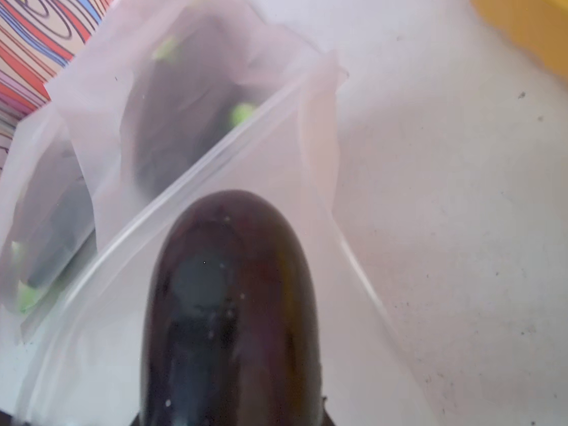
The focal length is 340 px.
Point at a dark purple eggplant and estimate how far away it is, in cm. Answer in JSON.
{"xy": [229, 366], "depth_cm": 7.5}
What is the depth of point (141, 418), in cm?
8.4
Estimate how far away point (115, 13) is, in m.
0.445
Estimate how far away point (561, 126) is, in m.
0.175
